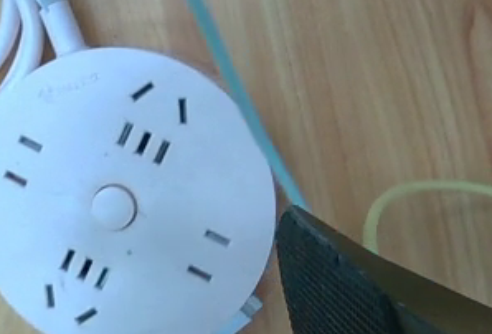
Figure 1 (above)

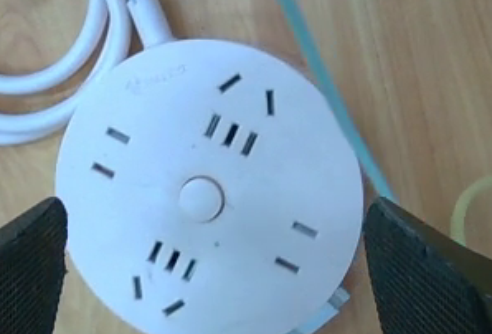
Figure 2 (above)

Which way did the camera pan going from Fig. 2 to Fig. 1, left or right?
Right.
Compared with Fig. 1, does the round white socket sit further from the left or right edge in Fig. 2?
Left.
